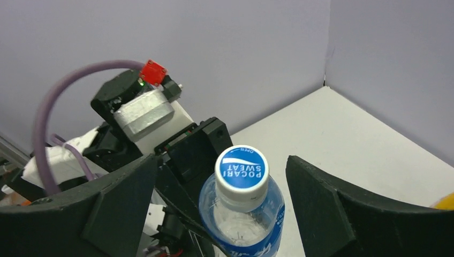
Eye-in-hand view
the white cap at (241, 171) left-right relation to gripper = right
